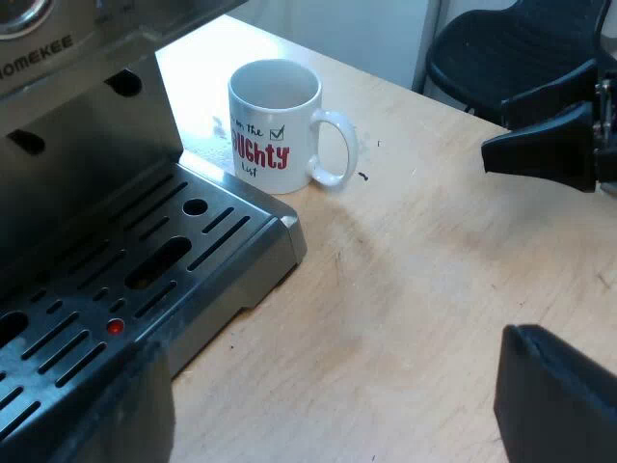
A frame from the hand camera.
Operator: How far back from the lens is the spot at pixel x=381, y=389? Round it. Use a full sentence.
Robot: As far as I can tell, the spot at pixel x=381, y=389 is 41cm from the camera.
Operator: I want to know how far the spot at pixel x=283, y=80 is from the spot at pixel x=203, y=262. Round it. Use a full sentence.
Robot: Taking depth into account, the spot at pixel x=283, y=80 and the spot at pixel x=203, y=262 are 21cm apart.
Operator: Checking: how far is the spot at pixel x=203, y=262 from my camera right now? Round it. Use a full sentence.
Robot: From where the picture was taken, the spot at pixel x=203, y=262 is about 41cm away.
Operator: Which is nearer to the camera, would you say: the spot at pixel x=321, y=259 or the spot at pixel x=183, y=90? Use a full sentence.
Robot: Between the spot at pixel x=321, y=259 and the spot at pixel x=183, y=90, the one more in the foreground is the spot at pixel x=321, y=259.
Operator: Which is farther away in this picture, the spot at pixel x=245, y=277 or the spot at pixel x=283, y=80? Use a full sentence.
Robot: Out of the spot at pixel x=245, y=277 and the spot at pixel x=283, y=80, the one further from the camera is the spot at pixel x=283, y=80.
Operator: what is distance of the spot at pixel x=483, y=50 to the camera
Round it. Use a full sentence.
Robot: The spot at pixel x=483, y=50 appears at a camera distance of 111cm.
